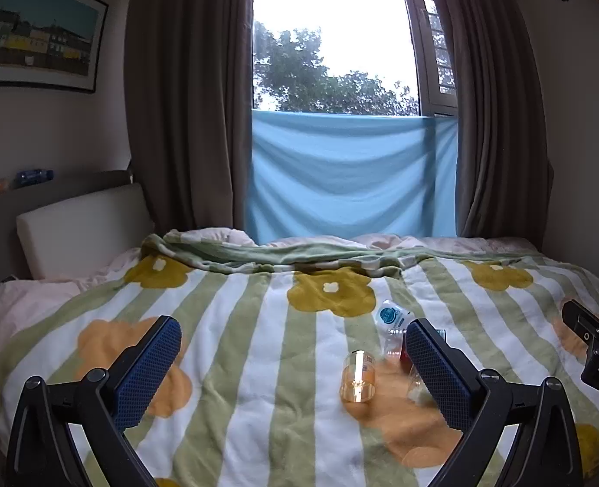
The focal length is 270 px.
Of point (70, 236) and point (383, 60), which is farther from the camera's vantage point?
point (383, 60)

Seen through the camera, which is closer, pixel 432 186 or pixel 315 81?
pixel 315 81

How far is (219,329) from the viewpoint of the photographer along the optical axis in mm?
559

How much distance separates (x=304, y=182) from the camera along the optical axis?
48.51 inches

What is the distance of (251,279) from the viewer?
2.539 feet

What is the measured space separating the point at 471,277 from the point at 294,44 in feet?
4.138

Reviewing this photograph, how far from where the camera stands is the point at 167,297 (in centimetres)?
61.8

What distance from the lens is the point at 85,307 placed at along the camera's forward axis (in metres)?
0.464

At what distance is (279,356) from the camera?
50.1 centimetres

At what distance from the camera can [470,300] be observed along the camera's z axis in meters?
0.594

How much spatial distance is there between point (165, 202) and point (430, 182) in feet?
4.141

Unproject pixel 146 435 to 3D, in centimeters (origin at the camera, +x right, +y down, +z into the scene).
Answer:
(-23.2, 29.5, 28.1)

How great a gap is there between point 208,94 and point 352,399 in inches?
43.21

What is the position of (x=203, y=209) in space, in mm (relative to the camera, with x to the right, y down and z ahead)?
(-402, -141, 1064)

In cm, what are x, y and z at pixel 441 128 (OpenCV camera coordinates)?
(71.3, -57.4, 111.4)

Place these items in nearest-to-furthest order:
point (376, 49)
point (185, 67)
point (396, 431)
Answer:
1. point (396, 431)
2. point (185, 67)
3. point (376, 49)

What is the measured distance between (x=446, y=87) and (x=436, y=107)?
0.483 feet

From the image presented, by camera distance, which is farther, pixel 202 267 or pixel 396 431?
pixel 202 267

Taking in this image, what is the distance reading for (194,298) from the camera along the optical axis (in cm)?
64.3

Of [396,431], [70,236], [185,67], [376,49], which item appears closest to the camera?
[396,431]

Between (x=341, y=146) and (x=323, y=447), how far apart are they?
1.159 meters

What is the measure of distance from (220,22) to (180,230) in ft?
3.145

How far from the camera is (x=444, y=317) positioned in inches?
22.42
